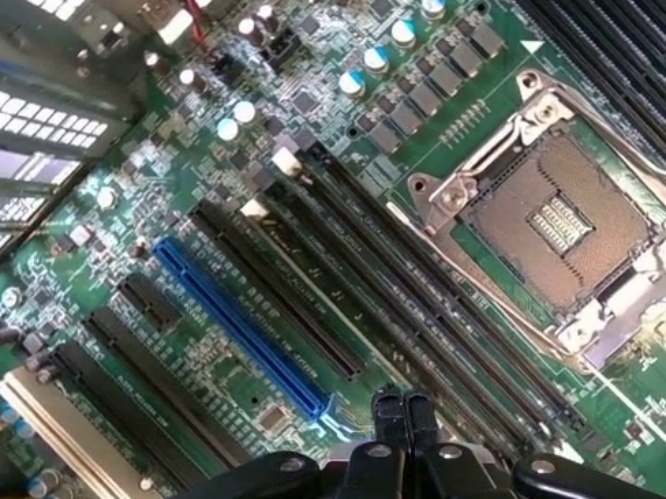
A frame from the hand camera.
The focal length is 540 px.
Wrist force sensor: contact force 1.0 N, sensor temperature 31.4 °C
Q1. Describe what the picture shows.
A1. A black gripper is held over a computer motherboard with rows of slots, small electronic parts and an open processor socket in a metal frame.

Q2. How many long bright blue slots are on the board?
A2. There is one long bright blue slot.

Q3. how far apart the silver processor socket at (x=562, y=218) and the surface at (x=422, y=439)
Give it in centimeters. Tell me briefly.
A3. Around 11.6 centimetres.

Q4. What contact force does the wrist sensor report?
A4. 1.0 N

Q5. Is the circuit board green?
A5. Yes, it's green.

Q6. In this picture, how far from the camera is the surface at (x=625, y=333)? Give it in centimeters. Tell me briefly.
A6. I'd estimate 18.5 centimetres.

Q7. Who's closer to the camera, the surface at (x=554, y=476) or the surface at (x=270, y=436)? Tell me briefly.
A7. Looks like the surface at (x=554, y=476).

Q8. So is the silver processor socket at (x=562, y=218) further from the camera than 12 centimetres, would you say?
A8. Yes.

